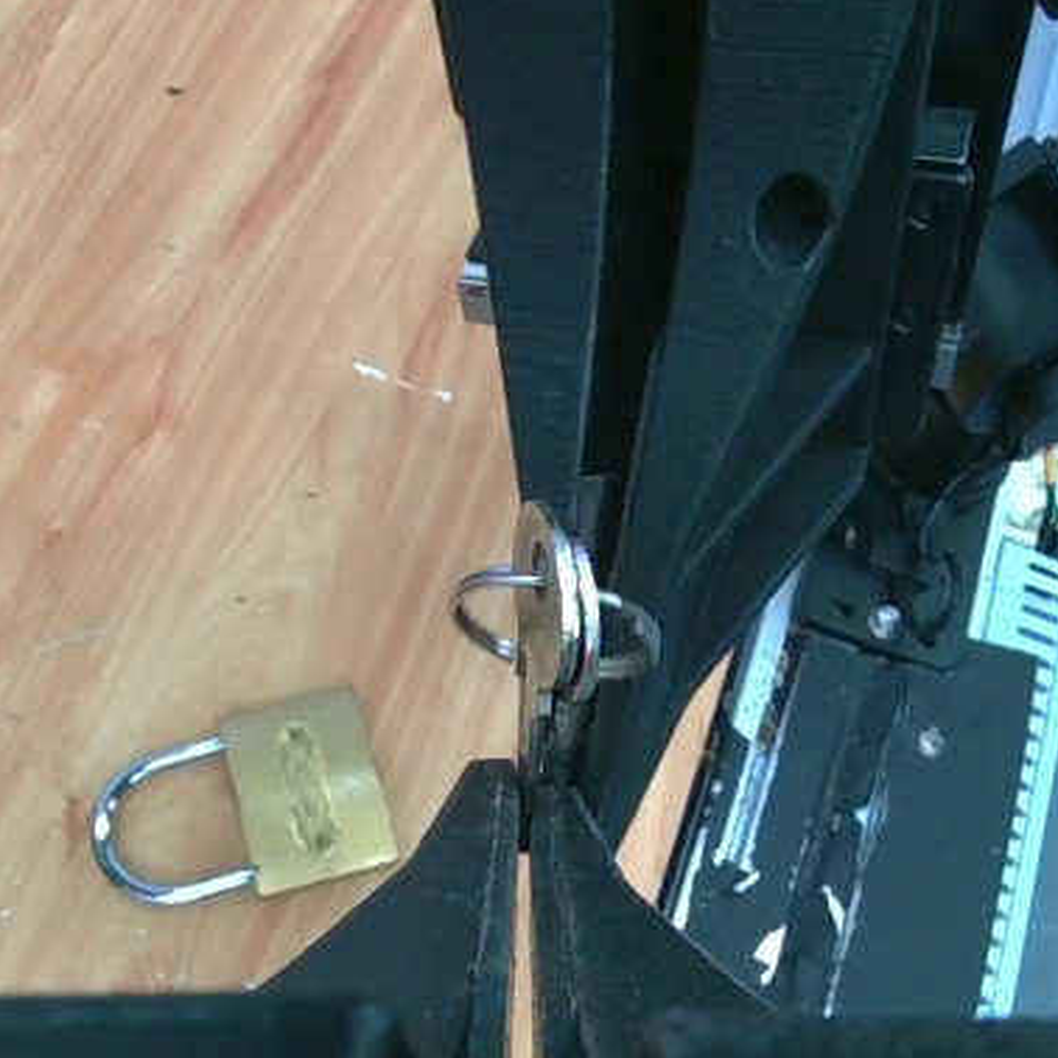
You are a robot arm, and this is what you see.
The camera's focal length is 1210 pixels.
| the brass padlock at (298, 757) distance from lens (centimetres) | 42.4 |
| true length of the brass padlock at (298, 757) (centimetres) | 10.0 |
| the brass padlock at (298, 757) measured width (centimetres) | 5.8 |
